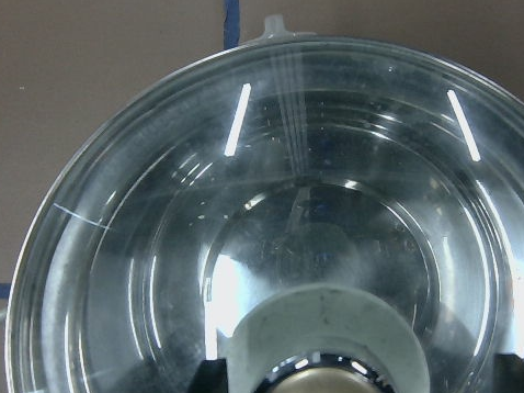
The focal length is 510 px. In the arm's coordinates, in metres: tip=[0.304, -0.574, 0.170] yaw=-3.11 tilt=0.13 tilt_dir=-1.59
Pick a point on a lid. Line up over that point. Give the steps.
Lid: pixel (413, 243)
Going straight down, the gripper lands at: (357, 372)
Error right in the image ≈ 0.042 m
Error up in the image ≈ 0.028 m
Image right, in the arm's axes = (cos(yaw), sin(yaw)) = (cos(-3.11), sin(-3.11)) = (-1.000, -0.032)
Image up, in the arm's axes = (-sin(yaw), cos(yaw)) = (0.032, -1.000)
Move = error right * image right + error up * image up = 0.042 * (-1.000, -0.032) + 0.028 * (0.032, -1.000) = (-0.041, -0.029) m
New position = tip + move = (0.304, -0.574) + (-0.041, -0.029) = (0.263, -0.603) m
Distance to move = sqrt((-0.041)^2 + (-0.029)^2) = 0.050 m
Lined up to begin with (within 0.02 m)? 0.050 >= 0.02, so no
